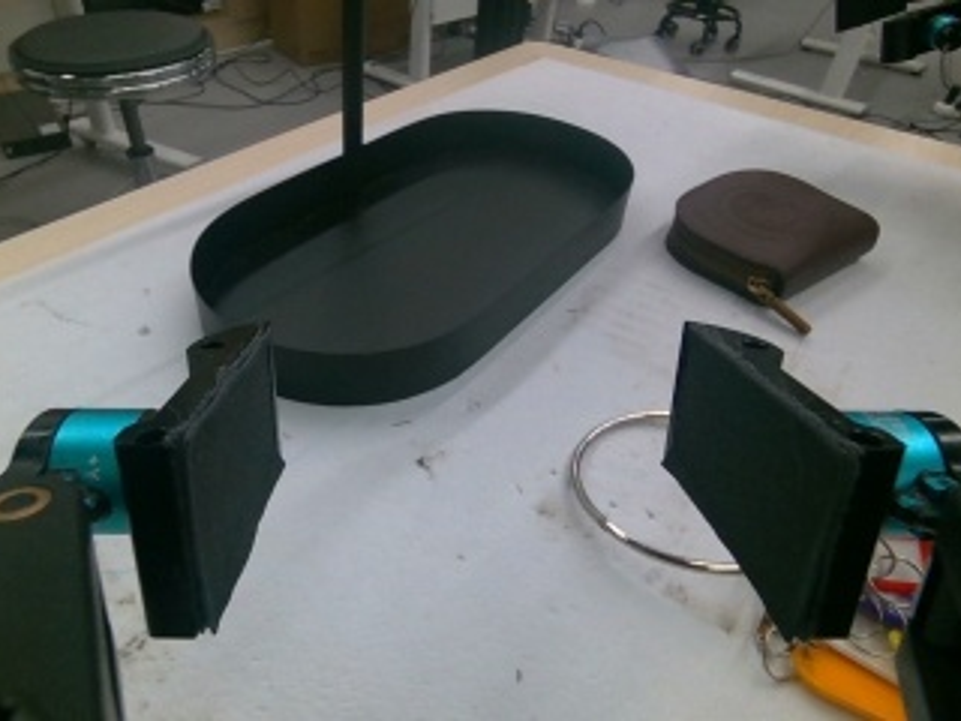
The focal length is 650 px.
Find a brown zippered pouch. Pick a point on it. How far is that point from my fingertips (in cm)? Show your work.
Where the fingertips would meet: pixel (473, 403), depth: about 11.4 cm
Brown zippered pouch: pixel (764, 235), depth: about 35.2 cm
Forward = object depth - fingertip depth = 35.2 - 11.4 = 23.8 cm
Right of the fingertips: about 17.9 cm
Down from the fingertips: about -7.5 cm
Straight-line distance = sqrt(forward^2 + right^2 + down^2) = sqrt(23.8^2 + 17.9^2 + (-7.5)^2) = 30.7 cm
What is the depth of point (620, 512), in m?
0.24
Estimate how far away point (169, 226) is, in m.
0.39
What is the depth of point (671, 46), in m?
2.84
